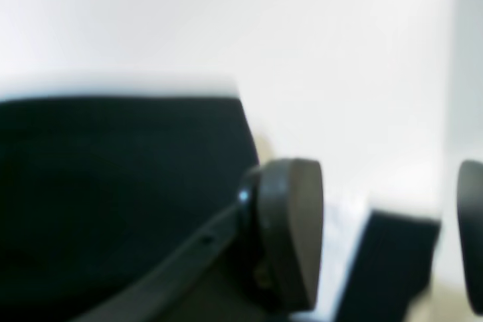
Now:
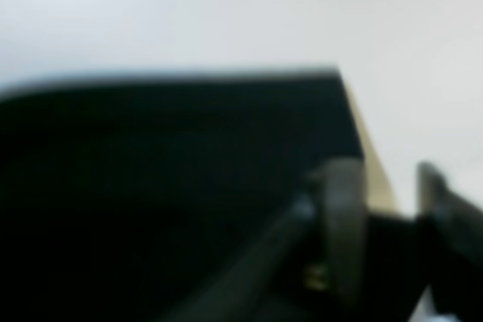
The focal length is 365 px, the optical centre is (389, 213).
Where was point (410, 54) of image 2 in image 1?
[286, 96]
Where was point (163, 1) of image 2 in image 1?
[118, 63]
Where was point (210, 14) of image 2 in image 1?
[150, 70]
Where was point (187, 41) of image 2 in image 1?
[131, 83]
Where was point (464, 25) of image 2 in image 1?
[321, 82]
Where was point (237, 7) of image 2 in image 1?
[169, 68]
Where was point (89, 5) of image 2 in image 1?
[65, 62]
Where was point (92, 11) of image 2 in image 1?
[66, 65]
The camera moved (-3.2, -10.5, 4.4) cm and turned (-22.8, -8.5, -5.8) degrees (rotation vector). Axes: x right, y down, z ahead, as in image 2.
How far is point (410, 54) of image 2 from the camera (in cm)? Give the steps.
Same point in image 1: (286, 96)
Lens distortion: small
Corrected for the turn = (286, 96) rotated by (22.8, 8.5, 5.8) degrees = (348, -102)
Parallax in y = -102 - 54 = -156 px
Pixels from centre = -102 - 213 = -315 px
Depth = (focal length * move down - pixels from centre * move ahead) / parallax = (365 * (-10.5) - (-315) * 4.4) / (-156) = (-3832.5 - (-1386)) / (-156) = -2446.5 / (-156) = 15.7 cm
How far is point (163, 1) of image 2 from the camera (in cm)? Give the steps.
Same point in image 1: (118, 63)
Lens distortion: small
Corrected for the turn = (118, 63) rotated by (22.8, 8.5, 5.8) degrees = (155, -155)
Parallax in y = -155 - 1 = -156 px
Pixels from centre = -155 - 213 = -368 px
Depth = (focal length * move down - pixels from centre * move ahead) / parallax = (365 * (-10.5) - (-368) * 4.4) / (-156) = (-3832.5 - (-1619.2)) / (-156) = -2213.3 / (-156) = 14.2 cm
